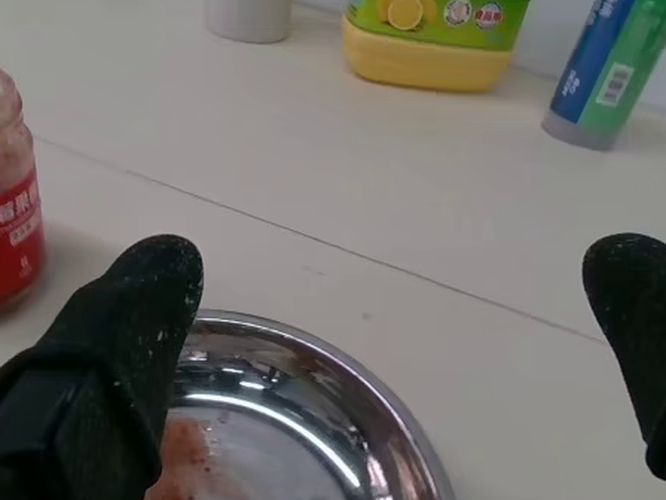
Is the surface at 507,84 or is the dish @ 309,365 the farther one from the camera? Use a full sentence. Given the surface at 507,84 and the dish @ 309,365, the farther one from the lens is the surface at 507,84.
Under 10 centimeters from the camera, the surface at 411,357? Nope.
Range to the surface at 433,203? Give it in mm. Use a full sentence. The camera sees the surface at 433,203 at a depth of 351 millimeters.
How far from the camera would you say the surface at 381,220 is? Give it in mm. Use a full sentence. From where the picture was taken, the surface at 381,220 is about 325 millimeters away.
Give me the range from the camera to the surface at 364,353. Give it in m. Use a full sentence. The z-distance from the camera to the surface at 364,353 is 0.24 meters.
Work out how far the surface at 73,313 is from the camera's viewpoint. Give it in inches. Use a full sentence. From the viewpoint of this photo, the surface at 73,313 is 3 inches away.
